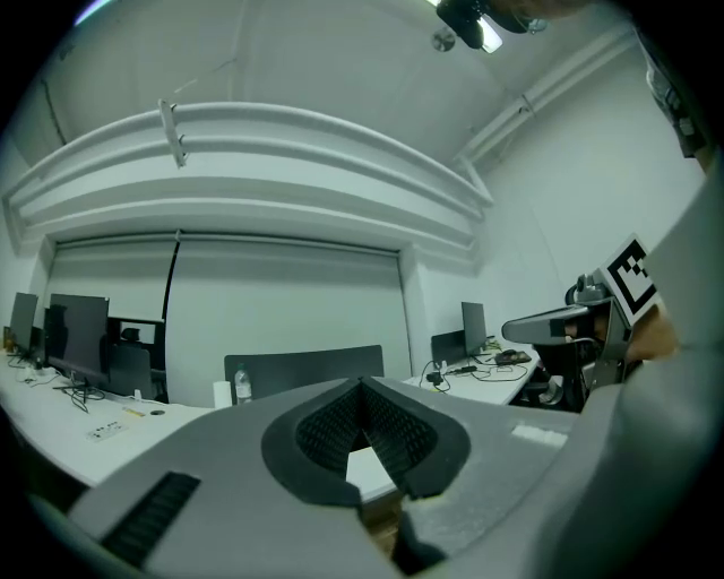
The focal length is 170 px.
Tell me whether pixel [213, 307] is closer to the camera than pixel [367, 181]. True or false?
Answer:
True.
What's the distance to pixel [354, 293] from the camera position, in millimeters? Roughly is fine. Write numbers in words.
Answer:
One thousand two hundred sixty millimetres.
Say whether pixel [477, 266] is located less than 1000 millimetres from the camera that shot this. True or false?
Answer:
False.
